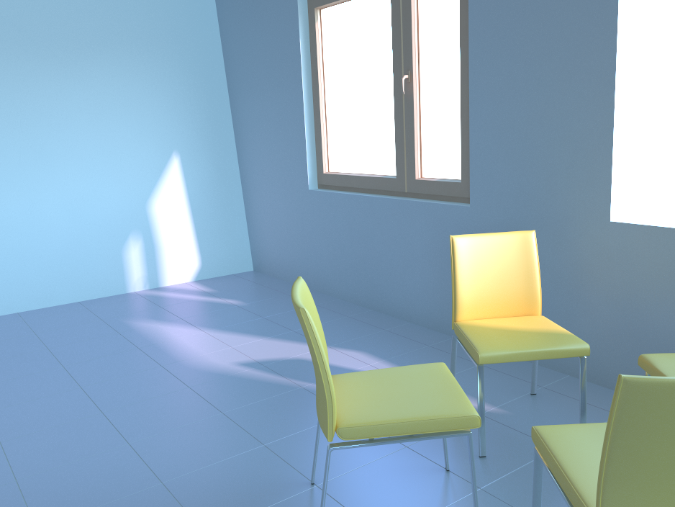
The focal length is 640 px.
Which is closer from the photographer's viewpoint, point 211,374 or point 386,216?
point 211,374

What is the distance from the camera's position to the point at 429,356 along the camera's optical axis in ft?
10.3

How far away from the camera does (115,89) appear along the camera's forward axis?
15.1 ft

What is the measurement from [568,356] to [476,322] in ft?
1.34

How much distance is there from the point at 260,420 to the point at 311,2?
2.73 metres

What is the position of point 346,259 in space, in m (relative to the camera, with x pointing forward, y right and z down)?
(4.11, 0.06, 0.04)

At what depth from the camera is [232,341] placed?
353cm

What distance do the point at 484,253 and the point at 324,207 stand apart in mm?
1883

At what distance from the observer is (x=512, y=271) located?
2498 millimetres

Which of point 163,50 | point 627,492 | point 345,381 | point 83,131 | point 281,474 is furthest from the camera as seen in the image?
point 163,50

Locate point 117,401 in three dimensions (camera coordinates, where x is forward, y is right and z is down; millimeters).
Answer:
(2817, -967, 651)

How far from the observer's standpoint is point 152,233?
4.75m

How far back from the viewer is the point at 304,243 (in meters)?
4.51

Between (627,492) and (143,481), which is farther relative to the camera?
(143,481)

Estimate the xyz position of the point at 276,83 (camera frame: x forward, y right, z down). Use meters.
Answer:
(4.47, -0.43, -1.19)

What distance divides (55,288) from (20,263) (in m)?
0.28

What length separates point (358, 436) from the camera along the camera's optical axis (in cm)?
169

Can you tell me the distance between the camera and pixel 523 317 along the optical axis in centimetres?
249

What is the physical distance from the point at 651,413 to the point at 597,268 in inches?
63.5

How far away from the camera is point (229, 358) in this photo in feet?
10.7

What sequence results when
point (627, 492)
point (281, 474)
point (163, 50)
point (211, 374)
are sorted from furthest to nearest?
1. point (163, 50)
2. point (211, 374)
3. point (281, 474)
4. point (627, 492)

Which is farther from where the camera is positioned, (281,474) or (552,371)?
(552,371)

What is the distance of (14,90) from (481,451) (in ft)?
12.3
